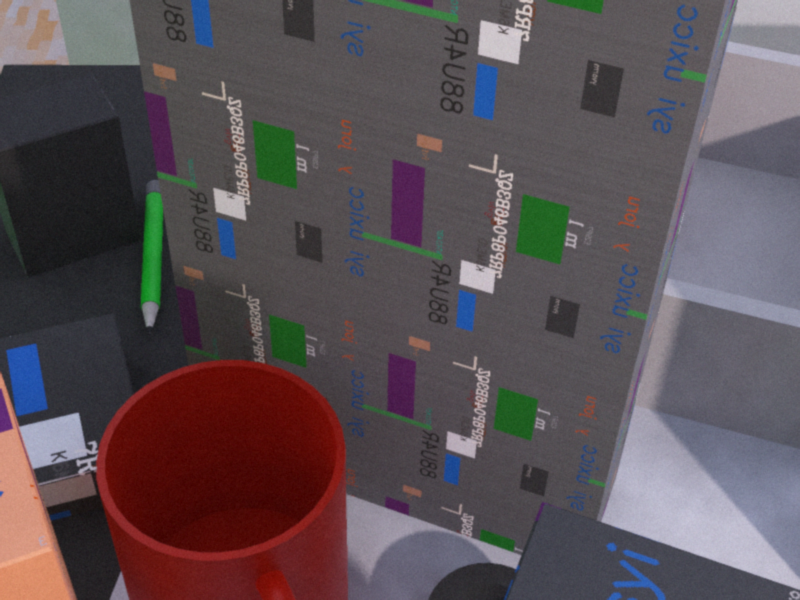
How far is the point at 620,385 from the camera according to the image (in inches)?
16.27

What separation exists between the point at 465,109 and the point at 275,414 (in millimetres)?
163

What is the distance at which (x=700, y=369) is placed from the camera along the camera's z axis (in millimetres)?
536

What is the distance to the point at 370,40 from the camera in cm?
35.4

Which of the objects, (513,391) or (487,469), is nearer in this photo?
(513,391)

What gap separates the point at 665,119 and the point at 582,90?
0.02 m

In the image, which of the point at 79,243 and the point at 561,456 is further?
the point at 79,243

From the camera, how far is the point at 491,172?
0.37m

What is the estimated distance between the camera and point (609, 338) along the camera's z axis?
40.0cm

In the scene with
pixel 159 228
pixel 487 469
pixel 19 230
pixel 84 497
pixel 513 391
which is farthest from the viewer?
pixel 159 228

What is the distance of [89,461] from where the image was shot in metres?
0.50

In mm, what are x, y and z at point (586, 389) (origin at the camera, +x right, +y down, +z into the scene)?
(65, 31, 421)

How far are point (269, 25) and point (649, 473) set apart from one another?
0.923 ft

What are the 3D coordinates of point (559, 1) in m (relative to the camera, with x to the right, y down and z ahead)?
(0.042, -0.080, 0.321)

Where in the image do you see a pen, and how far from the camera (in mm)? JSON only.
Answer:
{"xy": [152, 254], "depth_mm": 617}

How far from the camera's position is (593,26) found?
0.32m

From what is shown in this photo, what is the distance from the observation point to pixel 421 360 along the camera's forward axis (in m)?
0.45

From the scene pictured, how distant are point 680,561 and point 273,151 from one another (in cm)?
20.0
